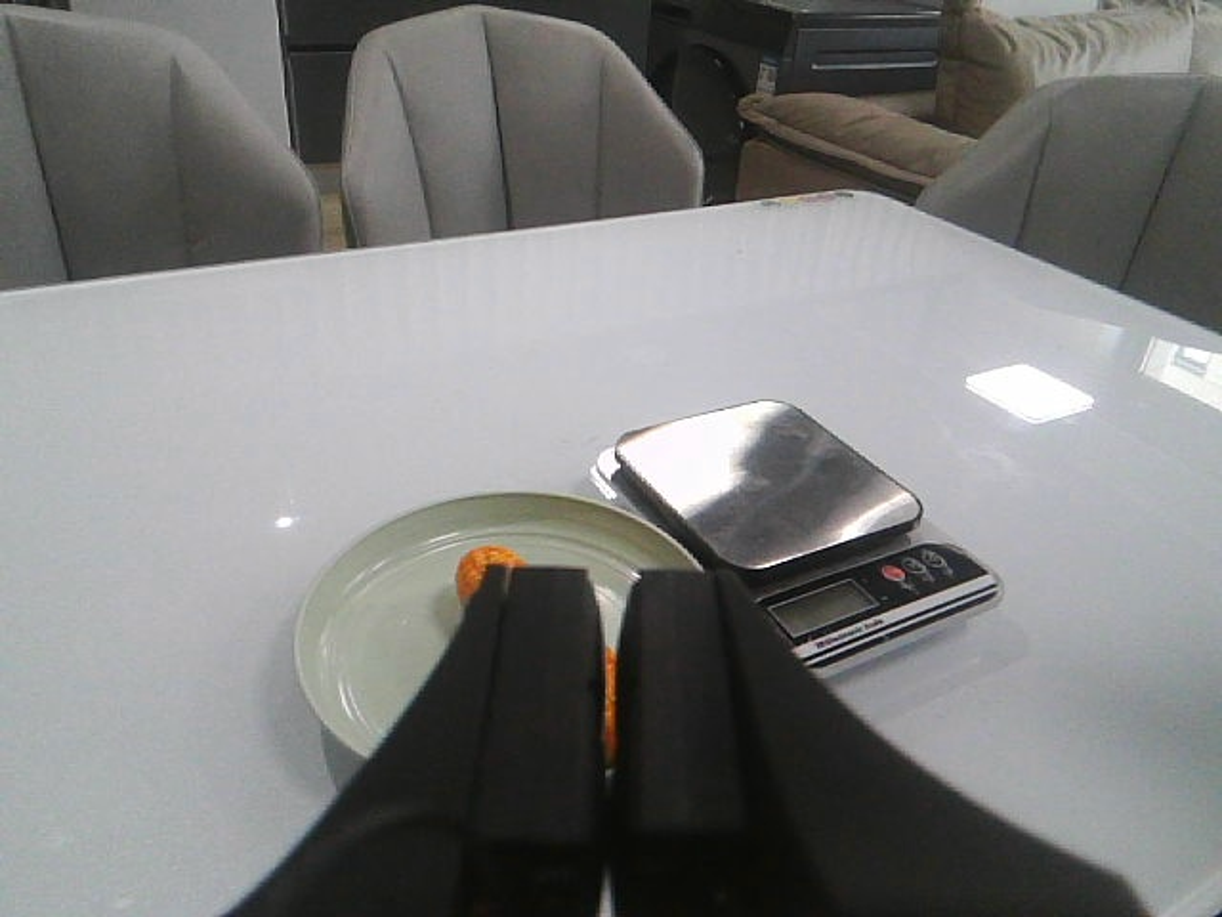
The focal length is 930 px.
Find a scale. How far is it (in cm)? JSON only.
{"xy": [774, 501], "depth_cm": 51.8}
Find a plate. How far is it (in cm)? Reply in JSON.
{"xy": [379, 616], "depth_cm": 46.1}
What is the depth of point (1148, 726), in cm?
45.0
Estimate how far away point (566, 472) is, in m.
0.60
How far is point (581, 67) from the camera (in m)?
1.25
